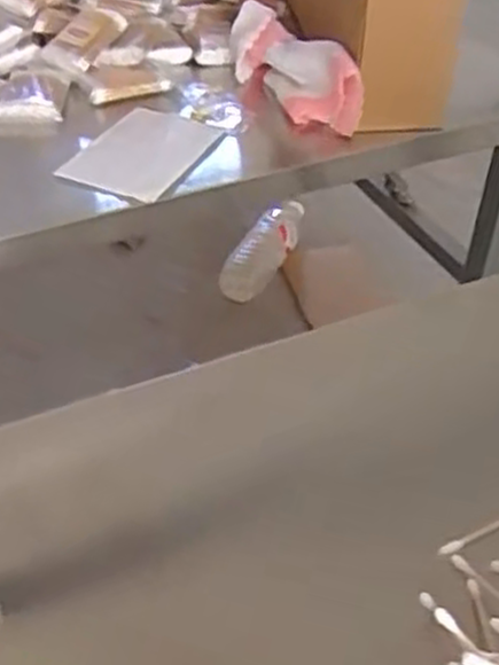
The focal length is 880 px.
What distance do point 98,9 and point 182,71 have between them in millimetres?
102

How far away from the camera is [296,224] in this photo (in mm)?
1419

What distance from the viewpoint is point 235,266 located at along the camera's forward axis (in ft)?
4.237

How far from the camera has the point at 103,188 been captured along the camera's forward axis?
0.679 metres

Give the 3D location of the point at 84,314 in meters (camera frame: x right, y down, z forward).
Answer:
(-0.241, -0.027, 1.276)

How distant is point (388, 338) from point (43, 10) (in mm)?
1181

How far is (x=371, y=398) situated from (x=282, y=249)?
68.1cm

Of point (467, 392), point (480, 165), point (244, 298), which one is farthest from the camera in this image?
point (467, 392)

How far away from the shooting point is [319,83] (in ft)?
2.503

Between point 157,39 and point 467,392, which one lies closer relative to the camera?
point 157,39

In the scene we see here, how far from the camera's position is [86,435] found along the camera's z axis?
2.159 meters

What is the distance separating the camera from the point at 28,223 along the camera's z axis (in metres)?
0.642

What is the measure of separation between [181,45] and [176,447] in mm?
1374

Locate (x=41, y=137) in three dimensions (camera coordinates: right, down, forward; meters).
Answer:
(-0.180, -0.170, 0.752)

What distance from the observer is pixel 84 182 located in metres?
0.685

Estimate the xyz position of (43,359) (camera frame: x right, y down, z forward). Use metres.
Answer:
(-0.288, 0.036, 1.222)

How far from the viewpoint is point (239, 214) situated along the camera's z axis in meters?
1.400

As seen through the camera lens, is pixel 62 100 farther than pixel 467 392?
No

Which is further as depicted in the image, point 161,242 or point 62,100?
point 161,242

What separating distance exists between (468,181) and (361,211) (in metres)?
0.339

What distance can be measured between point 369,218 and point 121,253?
0.390 metres

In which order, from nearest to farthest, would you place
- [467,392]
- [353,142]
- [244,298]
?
[353,142]
[244,298]
[467,392]

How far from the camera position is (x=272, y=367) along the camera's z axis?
77.86 inches
